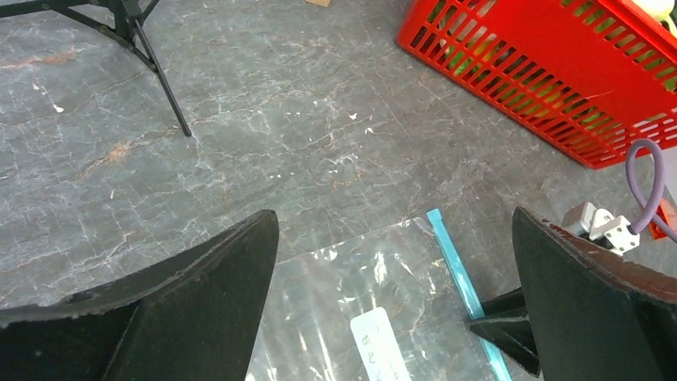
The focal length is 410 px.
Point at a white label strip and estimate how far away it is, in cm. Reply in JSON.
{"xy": [370, 327], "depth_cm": 38.3}
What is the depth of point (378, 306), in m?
0.395
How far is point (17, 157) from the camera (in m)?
0.306
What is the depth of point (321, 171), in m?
0.424
